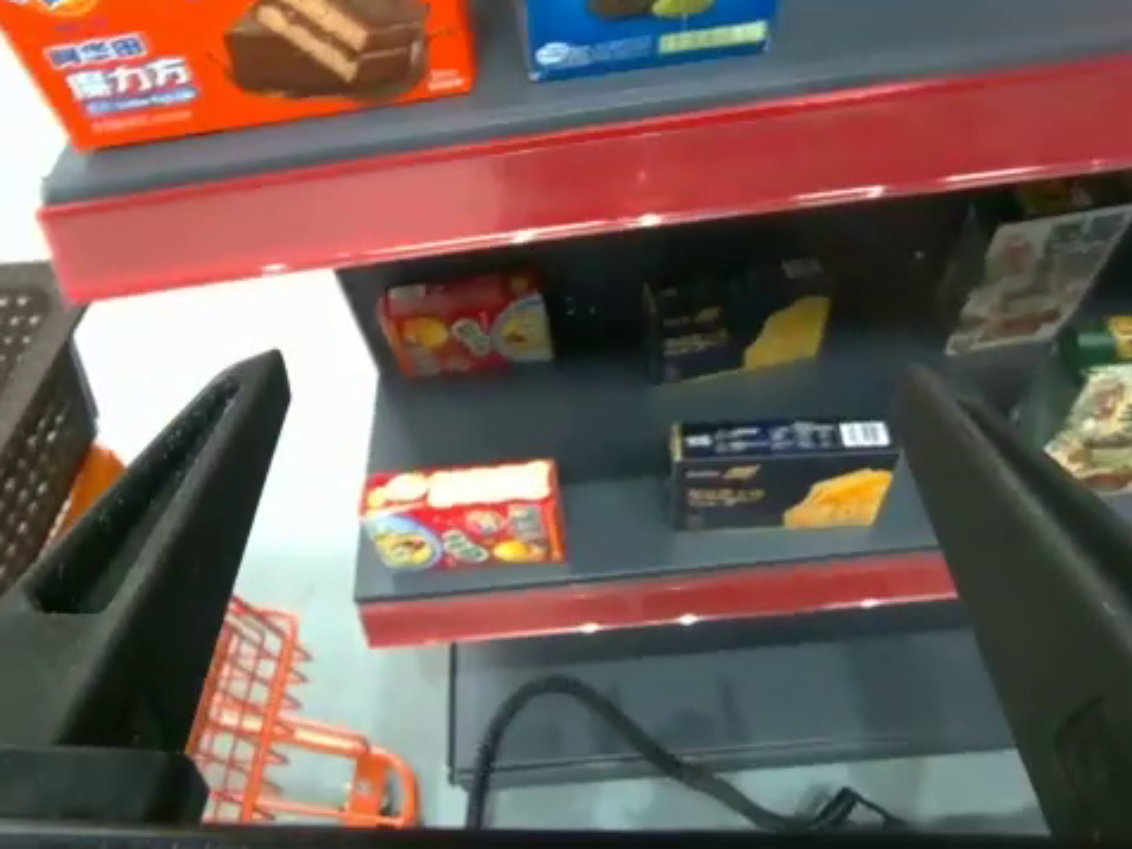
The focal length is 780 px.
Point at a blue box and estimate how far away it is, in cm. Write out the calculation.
Position in the image: (593, 32)
Opposite edges: (526, 36), (769, 36)
Size in the image = 769 - 526 = 243 px
Physical size ≈ 9.5 cm
Distance = focal length · physical size / size in the image = 780 · 9.5 / 243 = 30.5 cm
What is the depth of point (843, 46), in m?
0.302
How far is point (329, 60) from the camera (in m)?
0.312
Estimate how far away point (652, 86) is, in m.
0.301
